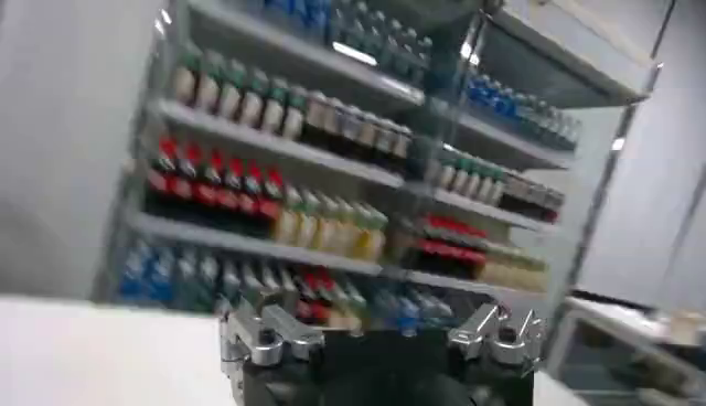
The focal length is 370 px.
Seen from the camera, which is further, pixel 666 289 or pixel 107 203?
pixel 666 289

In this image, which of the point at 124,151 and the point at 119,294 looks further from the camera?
the point at 124,151

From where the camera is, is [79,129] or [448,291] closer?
[79,129]

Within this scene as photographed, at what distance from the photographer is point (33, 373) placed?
1.089ft

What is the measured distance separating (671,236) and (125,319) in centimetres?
404.8

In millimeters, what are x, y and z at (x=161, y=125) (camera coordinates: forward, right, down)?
(1377, -732, -314)

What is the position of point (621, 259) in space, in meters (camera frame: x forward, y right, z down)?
(2.939, 2.178, 0.424)

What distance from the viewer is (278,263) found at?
1.544m

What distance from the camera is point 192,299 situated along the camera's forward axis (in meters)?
1.213

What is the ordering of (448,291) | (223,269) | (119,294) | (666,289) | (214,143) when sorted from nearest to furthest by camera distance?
(119,294), (223,269), (214,143), (448,291), (666,289)

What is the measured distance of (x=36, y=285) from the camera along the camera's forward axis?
5.069 feet

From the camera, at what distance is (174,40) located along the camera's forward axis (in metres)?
1.106

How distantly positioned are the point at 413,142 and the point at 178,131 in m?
0.922

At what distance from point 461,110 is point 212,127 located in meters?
0.889

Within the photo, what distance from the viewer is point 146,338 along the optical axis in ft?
1.417

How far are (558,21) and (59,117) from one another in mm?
2010

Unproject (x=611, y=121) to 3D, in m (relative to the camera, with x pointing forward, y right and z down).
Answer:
(2.395, 1.708, -0.569)

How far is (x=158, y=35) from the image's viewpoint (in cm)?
96.7

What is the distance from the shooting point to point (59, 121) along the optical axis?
4.791 ft

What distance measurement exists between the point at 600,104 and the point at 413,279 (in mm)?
1283

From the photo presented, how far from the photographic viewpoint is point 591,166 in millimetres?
2411

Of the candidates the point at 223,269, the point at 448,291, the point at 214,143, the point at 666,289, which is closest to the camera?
the point at 223,269

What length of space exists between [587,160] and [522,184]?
1.007 m
